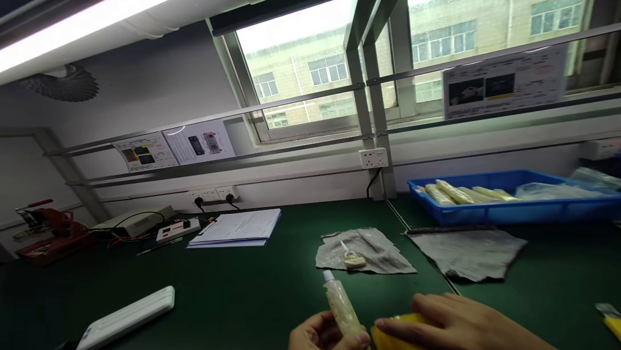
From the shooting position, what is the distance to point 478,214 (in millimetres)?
507

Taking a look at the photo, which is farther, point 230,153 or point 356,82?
point 230,153

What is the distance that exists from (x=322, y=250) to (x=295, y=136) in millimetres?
594

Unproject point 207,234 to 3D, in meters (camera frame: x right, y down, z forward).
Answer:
(-0.401, 0.306, 0.693)

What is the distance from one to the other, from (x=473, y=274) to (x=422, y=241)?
4.59 inches

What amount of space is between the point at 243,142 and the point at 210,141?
0.433 ft

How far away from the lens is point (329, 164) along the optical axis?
77.7 cm

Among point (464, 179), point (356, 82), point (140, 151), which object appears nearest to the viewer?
point (356, 82)

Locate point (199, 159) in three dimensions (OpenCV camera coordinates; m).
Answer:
(-0.485, -0.091, 0.742)

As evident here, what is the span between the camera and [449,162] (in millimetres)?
770

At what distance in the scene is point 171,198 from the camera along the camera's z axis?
92.1cm

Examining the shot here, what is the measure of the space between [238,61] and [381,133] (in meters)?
0.70

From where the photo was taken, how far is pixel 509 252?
428mm

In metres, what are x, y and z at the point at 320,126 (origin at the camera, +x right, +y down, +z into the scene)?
(0.041, -0.292, 0.791)

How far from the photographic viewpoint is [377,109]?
60.4 centimetres

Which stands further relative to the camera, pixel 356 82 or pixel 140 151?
pixel 140 151

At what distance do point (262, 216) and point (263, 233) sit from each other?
13.1 centimetres

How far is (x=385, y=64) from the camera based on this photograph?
0.71 m

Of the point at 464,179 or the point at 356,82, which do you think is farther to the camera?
the point at 464,179

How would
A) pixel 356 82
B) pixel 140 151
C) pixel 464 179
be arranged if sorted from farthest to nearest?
pixel 140 151 > pixel 464 179 > pixel 356 82

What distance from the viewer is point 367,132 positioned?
63.6 cm

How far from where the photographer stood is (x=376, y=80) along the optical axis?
1.814ft

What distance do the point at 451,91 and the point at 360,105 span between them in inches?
10.38
